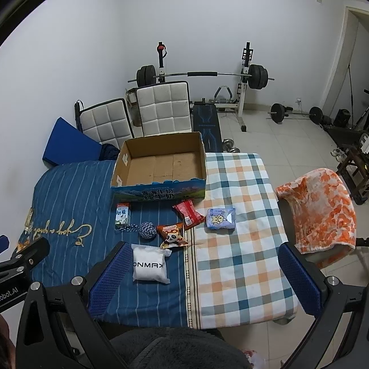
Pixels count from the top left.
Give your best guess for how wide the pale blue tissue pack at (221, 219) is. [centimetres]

Around 9.5 centimeters.

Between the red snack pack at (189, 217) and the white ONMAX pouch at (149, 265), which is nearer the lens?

The white ONMAX pouch.

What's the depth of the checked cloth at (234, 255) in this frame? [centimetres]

Around 51.4 centimeters.

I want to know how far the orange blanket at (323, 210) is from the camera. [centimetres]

Around 59.8 centimeters.

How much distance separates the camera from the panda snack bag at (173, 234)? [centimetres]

Around 51.0 centimeters.

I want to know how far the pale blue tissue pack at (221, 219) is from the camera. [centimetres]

Around 56.3 centimeters.

